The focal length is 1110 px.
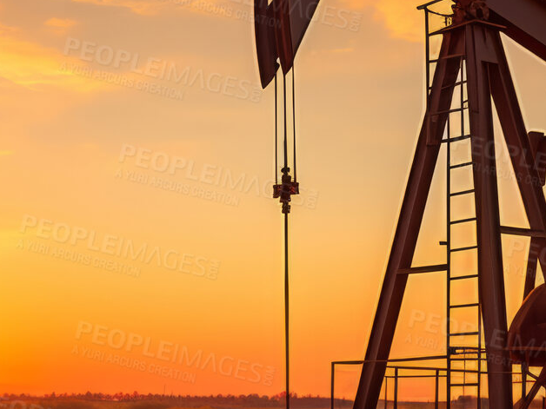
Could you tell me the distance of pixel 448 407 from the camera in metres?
15.4

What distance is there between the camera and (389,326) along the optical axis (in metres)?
16.8

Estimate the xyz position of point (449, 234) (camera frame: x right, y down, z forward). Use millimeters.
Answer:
(2560, 448, 16470)

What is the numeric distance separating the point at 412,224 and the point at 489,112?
6.56 feet

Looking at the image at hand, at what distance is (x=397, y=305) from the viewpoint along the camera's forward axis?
661 inches

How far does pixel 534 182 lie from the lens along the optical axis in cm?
1686

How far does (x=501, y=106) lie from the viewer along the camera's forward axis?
16.8 metres

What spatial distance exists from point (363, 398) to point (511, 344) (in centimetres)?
246

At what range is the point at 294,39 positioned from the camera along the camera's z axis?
14.3 metres

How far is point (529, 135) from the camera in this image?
18510 millimetres

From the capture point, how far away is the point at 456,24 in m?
16.9

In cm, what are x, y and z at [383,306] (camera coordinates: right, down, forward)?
(165, 153, 1681)

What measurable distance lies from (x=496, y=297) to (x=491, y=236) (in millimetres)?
894

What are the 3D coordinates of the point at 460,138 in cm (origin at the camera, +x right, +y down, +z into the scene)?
(275, -97, 1663)

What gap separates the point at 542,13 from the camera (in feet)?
57.8
